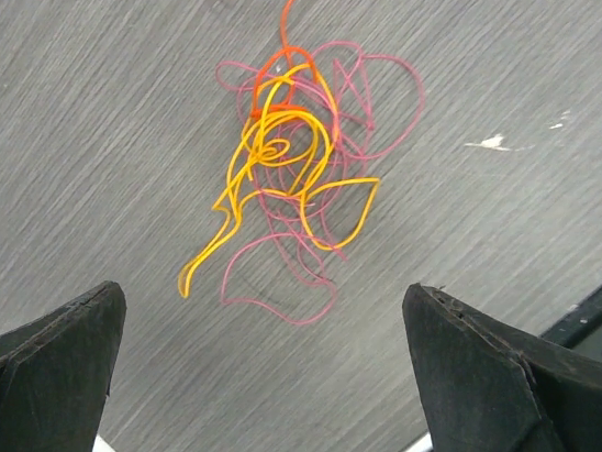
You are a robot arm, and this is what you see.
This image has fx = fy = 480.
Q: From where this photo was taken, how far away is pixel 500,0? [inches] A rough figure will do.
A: 10 inches
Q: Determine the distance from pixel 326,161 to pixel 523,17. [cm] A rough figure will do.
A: 13 centimetres
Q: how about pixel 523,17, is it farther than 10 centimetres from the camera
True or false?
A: true
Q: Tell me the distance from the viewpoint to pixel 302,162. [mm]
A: 280 millimetres
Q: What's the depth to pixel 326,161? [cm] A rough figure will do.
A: 27 centimetres
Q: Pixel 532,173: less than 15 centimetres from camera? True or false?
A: false
